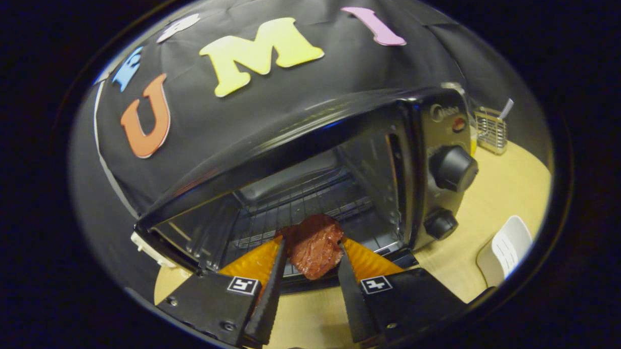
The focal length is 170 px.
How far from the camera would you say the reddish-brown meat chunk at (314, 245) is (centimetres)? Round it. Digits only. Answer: 14
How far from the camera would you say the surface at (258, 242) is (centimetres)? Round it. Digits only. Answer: 23
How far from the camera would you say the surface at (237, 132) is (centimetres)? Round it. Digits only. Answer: 42
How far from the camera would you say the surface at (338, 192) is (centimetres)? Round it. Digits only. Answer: 28
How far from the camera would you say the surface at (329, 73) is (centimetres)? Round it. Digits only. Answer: 39
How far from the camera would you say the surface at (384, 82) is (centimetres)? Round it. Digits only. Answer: 41
